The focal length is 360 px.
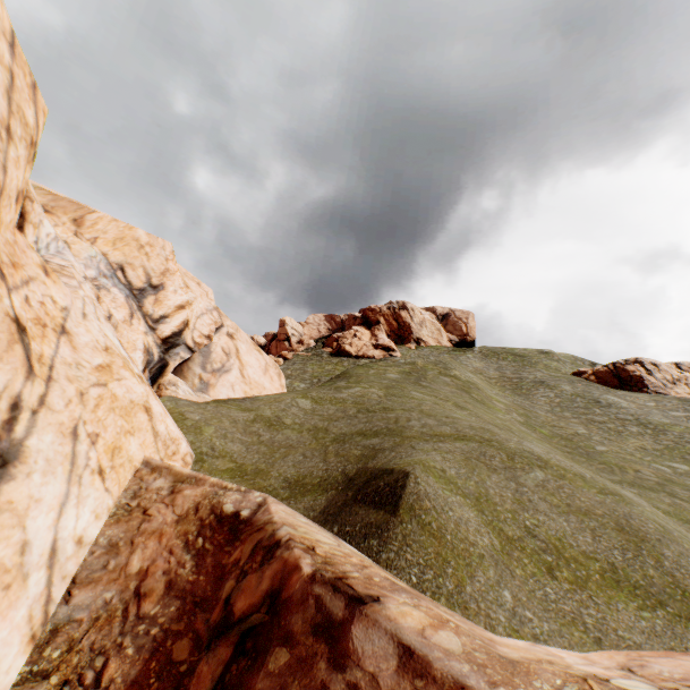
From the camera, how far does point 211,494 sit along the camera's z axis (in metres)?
7.10

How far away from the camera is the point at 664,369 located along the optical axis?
159 feet

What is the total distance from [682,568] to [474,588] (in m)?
4.34

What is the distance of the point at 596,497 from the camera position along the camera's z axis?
28.3 feet

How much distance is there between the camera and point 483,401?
25.8m

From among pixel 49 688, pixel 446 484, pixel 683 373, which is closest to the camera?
pixel 49 688

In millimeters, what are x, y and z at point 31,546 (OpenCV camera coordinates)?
(-4245, 2729, 4871)

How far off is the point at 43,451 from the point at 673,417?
4358 centimetres

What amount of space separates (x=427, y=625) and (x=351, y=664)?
2.79ft

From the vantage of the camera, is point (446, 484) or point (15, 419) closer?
point (15, 419)

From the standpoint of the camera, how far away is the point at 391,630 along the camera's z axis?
3.39 meters

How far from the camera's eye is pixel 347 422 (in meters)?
14.4

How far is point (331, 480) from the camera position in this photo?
369 inches

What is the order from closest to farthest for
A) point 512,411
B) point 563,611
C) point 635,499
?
point 563,611
point 635,499
point 512,411

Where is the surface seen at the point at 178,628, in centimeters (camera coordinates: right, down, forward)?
(-217, 369, 470)

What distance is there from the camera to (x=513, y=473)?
29.7ft

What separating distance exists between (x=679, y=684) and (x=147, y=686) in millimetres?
5732

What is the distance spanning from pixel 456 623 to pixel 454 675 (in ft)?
3.07

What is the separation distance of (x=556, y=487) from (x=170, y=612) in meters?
8.47

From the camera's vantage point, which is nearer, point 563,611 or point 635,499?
point 563,611

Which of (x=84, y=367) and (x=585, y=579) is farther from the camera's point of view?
(x=84, y=367)

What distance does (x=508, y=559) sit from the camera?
6.30 m

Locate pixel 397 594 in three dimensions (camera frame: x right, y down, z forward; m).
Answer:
(0.59, 2.81, 4.10)
